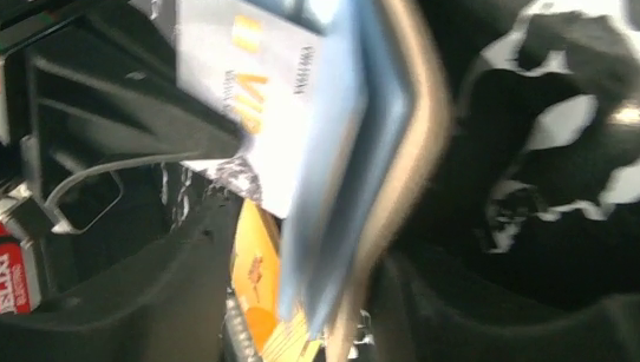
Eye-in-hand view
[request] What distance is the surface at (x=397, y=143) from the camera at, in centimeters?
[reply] About 11.1cm
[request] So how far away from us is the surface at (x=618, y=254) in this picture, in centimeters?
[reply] About 8.6cm
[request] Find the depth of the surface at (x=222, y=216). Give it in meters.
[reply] About 0.138m
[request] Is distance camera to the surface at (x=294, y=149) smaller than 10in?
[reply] Yes
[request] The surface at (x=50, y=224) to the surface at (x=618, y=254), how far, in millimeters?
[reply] About 283mm
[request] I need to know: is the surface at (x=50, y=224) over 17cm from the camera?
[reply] Yes
